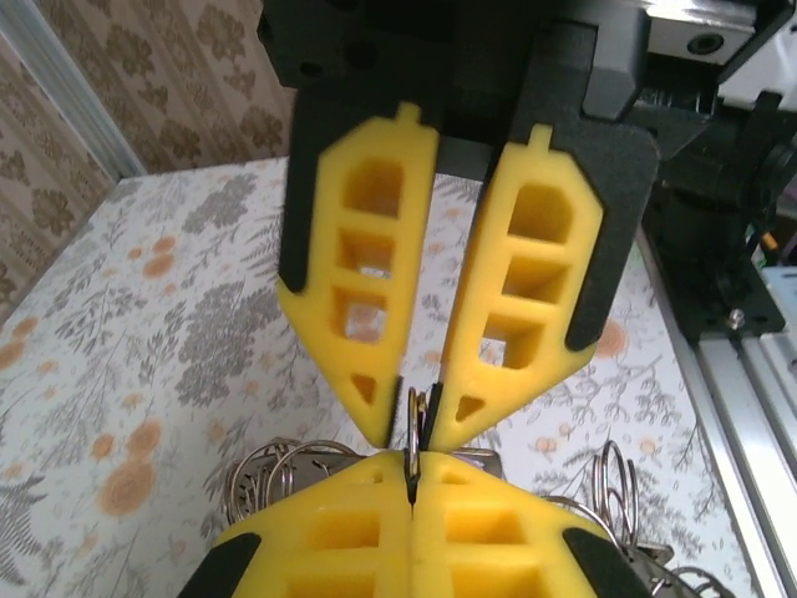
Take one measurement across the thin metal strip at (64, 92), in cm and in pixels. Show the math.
True size ≈ 5.6 cm
Edge pixels: (52, 101), (85, 79)
Size in pixels = √((85 − 52)² + (101 − 79)²) = 40 px
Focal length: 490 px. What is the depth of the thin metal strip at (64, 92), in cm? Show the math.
Depth = focal length × true size ÷ size in pixels = 490 × 5.6 ÷ 40 = 68.6 cm
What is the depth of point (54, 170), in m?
0.691
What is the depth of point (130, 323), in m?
0.521
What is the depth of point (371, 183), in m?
0.093
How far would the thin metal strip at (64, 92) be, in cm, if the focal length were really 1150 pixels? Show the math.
Depth = focal length × true size ÷ size in pixels = 1150 × 5.6 ÷ 40 = 161.0 cm
